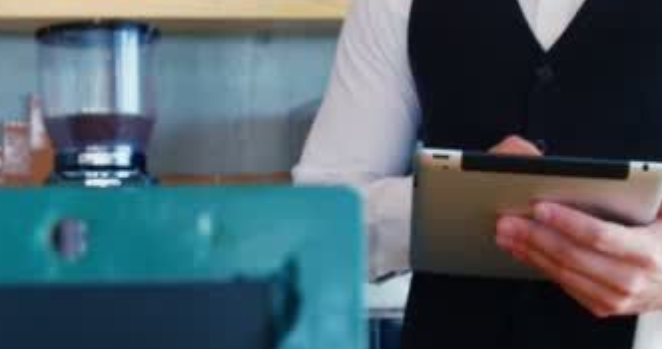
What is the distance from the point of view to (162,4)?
272 centimetres

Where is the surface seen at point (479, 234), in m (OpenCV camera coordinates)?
(0.13, 0.05, 1.30)

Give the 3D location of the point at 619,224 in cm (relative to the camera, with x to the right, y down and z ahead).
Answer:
(24, 4, 122)

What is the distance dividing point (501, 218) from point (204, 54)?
191 centimetres

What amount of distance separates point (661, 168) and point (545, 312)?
35 centimetres

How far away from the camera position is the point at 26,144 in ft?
9.79

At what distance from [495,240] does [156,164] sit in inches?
72.1

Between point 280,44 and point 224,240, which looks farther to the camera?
point 280,44

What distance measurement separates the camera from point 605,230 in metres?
1.18

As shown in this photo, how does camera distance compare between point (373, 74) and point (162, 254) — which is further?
point (373, 74)

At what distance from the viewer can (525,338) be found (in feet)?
4.79

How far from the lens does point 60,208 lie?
1.39 ft

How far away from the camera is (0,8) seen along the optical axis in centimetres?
272

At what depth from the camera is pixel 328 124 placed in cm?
160

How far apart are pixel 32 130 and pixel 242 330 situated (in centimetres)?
262

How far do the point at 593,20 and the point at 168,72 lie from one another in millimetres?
1714

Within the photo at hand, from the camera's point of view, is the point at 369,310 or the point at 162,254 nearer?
the point at 162,254

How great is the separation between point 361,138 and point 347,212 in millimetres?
1145

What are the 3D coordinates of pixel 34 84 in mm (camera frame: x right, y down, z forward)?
(-623, -189, 3032)

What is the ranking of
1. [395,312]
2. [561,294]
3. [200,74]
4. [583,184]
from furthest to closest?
[200,74], [395,312], [561,294], [583,184]

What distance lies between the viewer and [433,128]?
5.12 feet

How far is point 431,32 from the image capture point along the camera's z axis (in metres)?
1.56

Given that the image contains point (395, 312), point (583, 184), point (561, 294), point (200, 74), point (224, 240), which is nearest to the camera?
point (224, 240)
